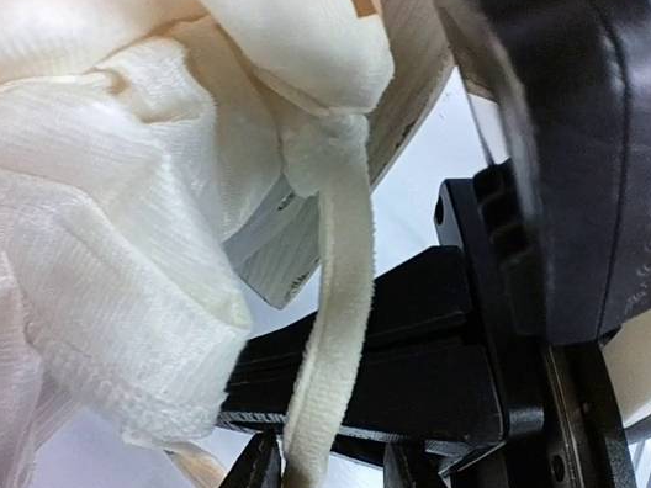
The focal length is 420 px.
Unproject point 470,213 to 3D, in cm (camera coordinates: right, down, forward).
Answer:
(3.6, -0.8, 10.1)

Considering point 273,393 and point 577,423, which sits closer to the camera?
point 577,423

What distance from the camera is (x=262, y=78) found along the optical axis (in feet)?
0.235

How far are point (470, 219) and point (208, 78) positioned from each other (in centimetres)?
6.9

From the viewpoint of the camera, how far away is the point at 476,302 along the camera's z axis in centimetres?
8.5

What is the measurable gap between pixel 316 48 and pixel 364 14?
0.014m

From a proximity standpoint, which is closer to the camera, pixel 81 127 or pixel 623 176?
pixel 623 176

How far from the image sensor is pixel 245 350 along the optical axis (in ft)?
0.336

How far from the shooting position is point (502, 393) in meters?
0.072

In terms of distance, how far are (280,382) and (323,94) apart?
2.50 inches

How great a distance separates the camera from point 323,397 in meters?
0.082

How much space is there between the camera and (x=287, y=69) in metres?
0.068

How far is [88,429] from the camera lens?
6.03 inches

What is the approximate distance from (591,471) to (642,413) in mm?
15

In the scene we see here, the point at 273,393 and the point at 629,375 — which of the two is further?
the point at 273,393

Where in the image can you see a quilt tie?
[338, 319]

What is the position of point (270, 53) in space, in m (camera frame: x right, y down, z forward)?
(-0.009, -0.031, 0.063)

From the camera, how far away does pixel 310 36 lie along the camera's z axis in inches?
2.51
